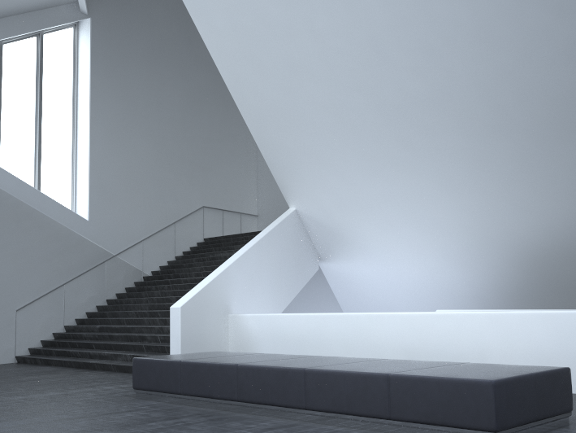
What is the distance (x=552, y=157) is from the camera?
11.3 meters

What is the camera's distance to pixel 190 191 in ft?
79.8

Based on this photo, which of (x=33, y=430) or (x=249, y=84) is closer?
(x=33, y=430)

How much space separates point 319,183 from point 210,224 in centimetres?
916

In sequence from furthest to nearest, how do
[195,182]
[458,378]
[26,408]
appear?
[195,182], [26,408], [458,378]

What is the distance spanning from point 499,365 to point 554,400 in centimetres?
75

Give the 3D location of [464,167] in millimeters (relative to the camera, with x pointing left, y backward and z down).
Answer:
(-3173, -12851, -884)

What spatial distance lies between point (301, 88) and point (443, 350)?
235 inches

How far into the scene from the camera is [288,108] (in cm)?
1503

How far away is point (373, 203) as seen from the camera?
15877 mm

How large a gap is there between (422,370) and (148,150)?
16.9m

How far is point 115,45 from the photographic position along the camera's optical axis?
21819 mm

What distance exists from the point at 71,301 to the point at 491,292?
11001 millimetres

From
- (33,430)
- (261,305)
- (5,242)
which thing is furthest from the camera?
(5,242)

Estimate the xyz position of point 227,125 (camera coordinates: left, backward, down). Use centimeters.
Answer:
(219, -2652, -331)

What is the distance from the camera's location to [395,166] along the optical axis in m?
14.2

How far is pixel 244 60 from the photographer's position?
48.0 feet

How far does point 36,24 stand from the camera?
19.3 m

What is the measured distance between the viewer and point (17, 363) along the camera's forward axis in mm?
17645

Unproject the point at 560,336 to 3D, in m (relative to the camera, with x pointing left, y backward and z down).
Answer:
(-3.67, -9.53, 1.61)

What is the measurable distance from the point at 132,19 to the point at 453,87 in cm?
1399

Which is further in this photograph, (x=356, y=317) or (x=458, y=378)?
(x=356, y=317)

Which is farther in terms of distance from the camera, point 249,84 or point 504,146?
point 249,84
